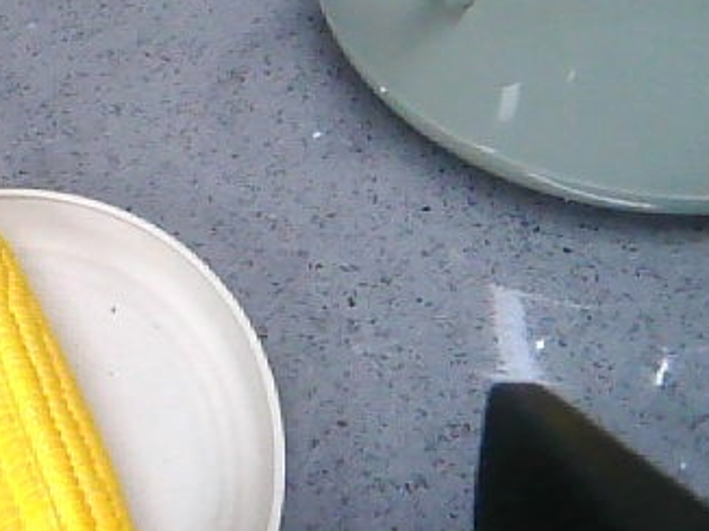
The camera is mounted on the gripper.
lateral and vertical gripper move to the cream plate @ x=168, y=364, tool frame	left 6 mm, down 113 mm
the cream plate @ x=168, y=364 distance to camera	357 mm
